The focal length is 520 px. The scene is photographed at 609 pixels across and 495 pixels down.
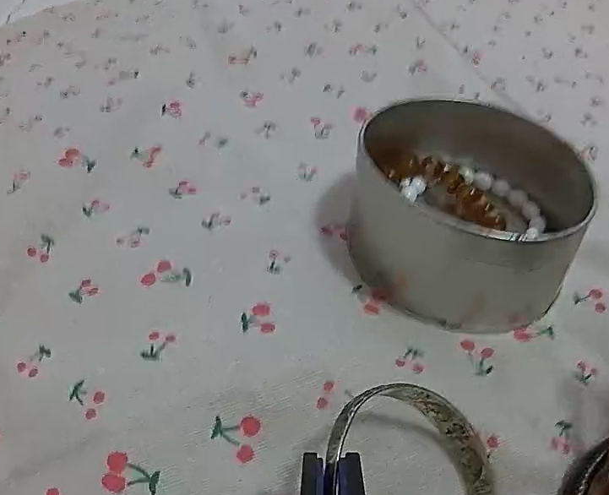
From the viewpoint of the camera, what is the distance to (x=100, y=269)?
0.194 meters

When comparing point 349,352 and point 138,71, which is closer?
point 349,352

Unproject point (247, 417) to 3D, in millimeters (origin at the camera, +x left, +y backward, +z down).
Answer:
(18, -156, 53)

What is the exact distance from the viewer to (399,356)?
0.175m

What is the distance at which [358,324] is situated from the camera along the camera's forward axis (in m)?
0.185

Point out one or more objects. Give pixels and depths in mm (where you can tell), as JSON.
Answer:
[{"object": "clear silver-patterned bangle", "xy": [459, 454]}, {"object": "round metal tin", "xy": [472, 232], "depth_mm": 161}]

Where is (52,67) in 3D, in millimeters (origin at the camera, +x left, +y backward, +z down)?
(168, -311, -128)

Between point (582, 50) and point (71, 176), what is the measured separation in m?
0.383

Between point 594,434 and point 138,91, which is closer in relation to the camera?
point 594,434

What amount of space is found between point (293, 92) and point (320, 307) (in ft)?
0.517

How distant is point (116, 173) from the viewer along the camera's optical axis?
9.23 inches

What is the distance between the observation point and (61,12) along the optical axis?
0.384 metres

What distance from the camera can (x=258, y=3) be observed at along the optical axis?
372 mm

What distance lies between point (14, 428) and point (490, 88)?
0.312 m

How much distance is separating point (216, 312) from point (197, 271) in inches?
0.86

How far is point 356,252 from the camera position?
0.697 feet

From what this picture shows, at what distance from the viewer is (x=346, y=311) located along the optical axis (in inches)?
7.49

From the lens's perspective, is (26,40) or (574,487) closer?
(574,487)
